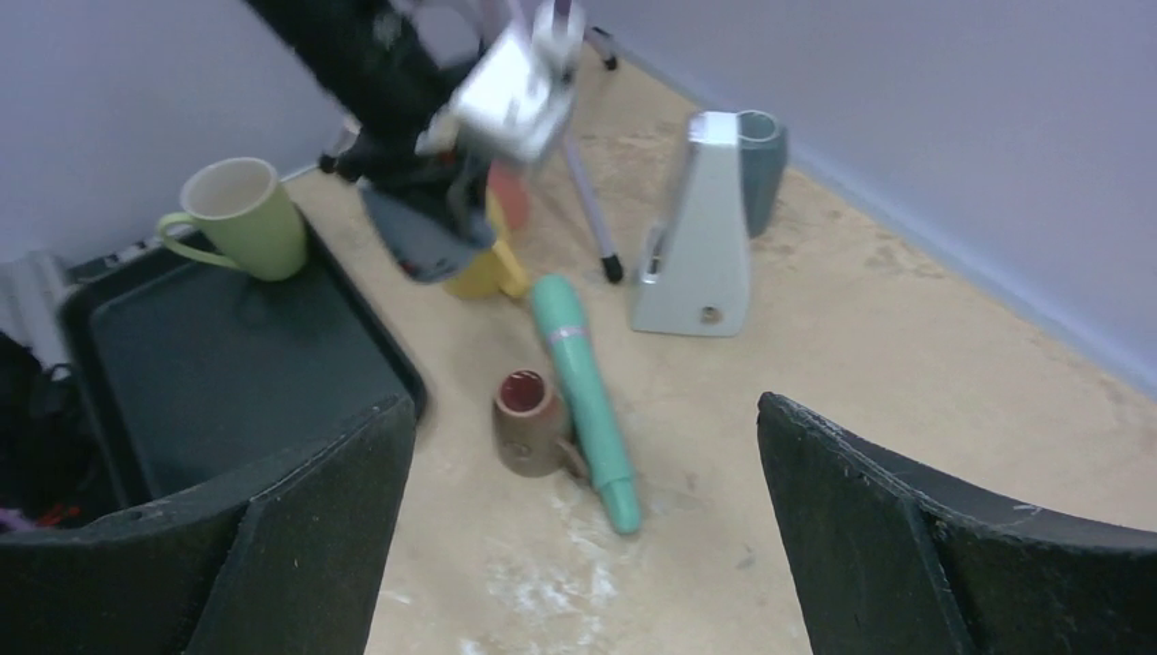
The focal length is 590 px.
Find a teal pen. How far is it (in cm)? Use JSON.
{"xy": [560, 317], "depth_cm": 51.8}
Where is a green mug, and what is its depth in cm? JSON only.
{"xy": [239, 208], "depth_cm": 56.5}
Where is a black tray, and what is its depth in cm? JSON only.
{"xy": [206, 348], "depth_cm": 55.7}
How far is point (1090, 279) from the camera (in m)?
0.527
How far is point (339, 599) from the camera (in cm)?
10.2
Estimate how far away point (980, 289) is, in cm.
57.8
